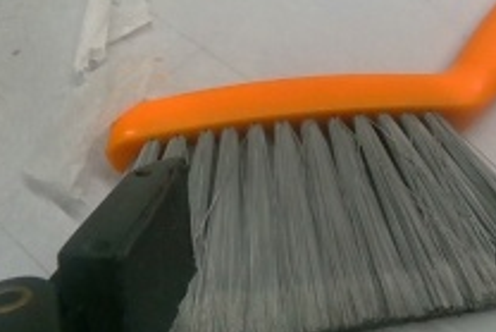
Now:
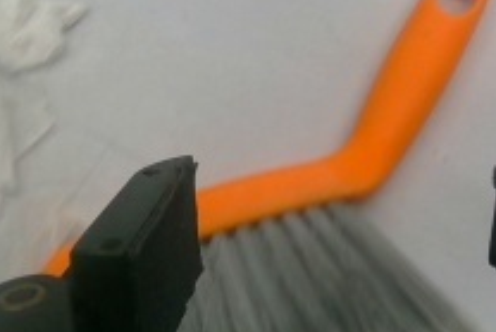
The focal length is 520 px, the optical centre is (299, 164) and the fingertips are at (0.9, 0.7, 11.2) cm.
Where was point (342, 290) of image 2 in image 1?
[436, 198]
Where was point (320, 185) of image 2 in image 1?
[429, 95]
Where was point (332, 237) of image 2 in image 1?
[430, 149]
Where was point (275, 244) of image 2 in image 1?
[371, 144]
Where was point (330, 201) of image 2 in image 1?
[433, 115]
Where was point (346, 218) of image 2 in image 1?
[445, 136]
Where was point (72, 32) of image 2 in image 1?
out of view
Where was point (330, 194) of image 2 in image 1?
[438, 104]
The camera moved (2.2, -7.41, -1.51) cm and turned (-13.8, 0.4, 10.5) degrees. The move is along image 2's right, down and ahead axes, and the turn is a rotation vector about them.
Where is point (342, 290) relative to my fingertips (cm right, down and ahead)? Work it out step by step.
In image 1: (436, 198)
Lens distortion: small
Corrected for the turn = (436, 198) rotated by (13.8, -0.4, -10.5) degrees = (427, 47)
Shift in y = 47 - 290 = -243 px
Pixels from centre = 47 - 164 = -117 px
Depth = (focal length * move down - pixels from centre * move ahead) / shift = (520 * (-7.41) - (-117) * (-1.51)) / (-243) = (-3853.2 - 176.67) / (-243) = -4029.87 / (-243) = 16.6 cm
Right of the camera = (x - centre x) * depth / focal length = (342 - 299) * 16.6 / 520 = 1.4 cm
Down from the camera = (y - centre y) * depth / focal length = (290 - 164) * 16.6 / 520 = 4.0 cm
Offset = (right, down, depth) - fingertips = (1.4, 4.0, 16.6) - (0.9, 0.7, 11.2) = (0.5, 3.3, 5.4) cm
Would closing now pinch that exact spot? no
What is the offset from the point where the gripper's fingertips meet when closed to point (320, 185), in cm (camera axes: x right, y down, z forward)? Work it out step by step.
In image 1: (429, 95)
Lens distortion: small
Corrected for the turn = (429, 95) rotated by (13.8, -0.4, -10.5) degrees = (406, -63)
Shift in y = -63 - 185 = -248 px
Pixels from centre = -63 - 164 = -227 px
Depth = (focal length * move down - pixels from centre * move ahead) / shift = (520 * (-7.41) - (-227) * (-1.51)) / (-248) = (-3853.2 - 342.77) / (-248) = -4195.97 / (-248) = 16.9 cm
Right of the camera = (x - centre x) * depth / focal length = (320 - 299) * 16.9 / 520 = 0.7 cm
Down from the camera = (y - centre y) * depth / focal length = (185 - 164) * 16.9 / 520 = 0.7 cm
Offset = (right, down, depth) - fingertips = (0.7, 0.7, 16.9) - (0.9, 0.7, 11.2) = (-0.2, 0.0, 5.7) cm
Would closing now pinch that exact spot? no
